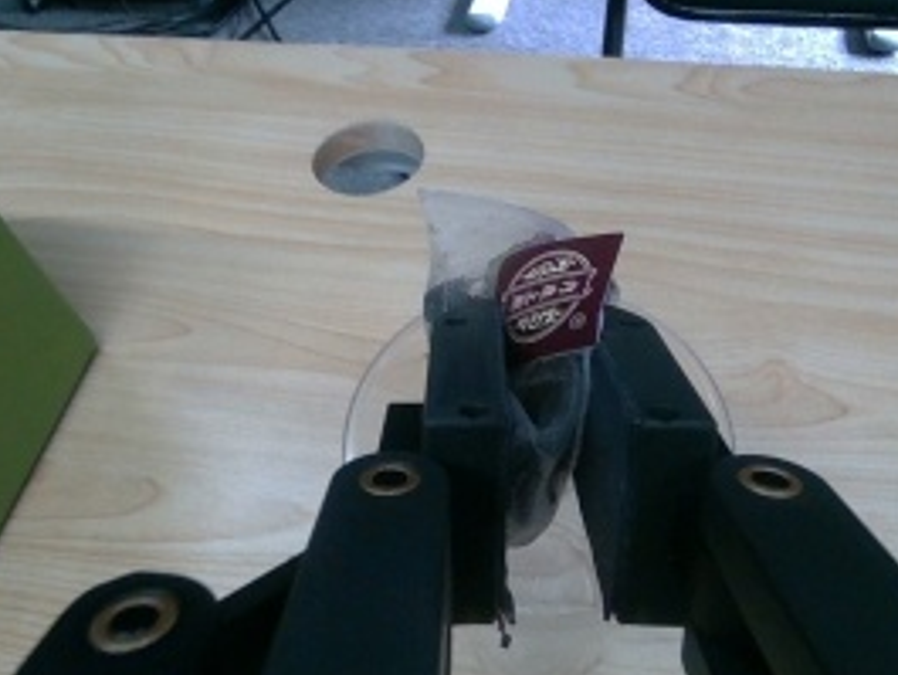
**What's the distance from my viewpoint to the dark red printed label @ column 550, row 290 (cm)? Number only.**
9.6

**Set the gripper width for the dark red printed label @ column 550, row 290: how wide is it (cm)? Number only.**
1.4

